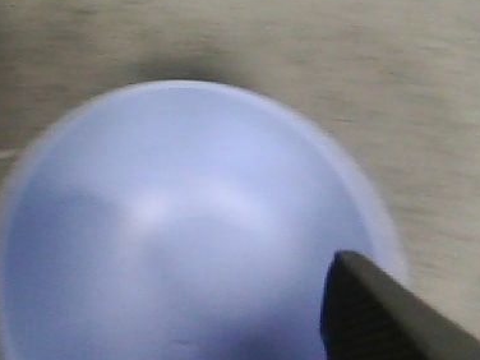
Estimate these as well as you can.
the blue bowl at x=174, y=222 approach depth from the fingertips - 16 cm
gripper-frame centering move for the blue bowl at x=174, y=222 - right by 1 cm, down by 7 cm
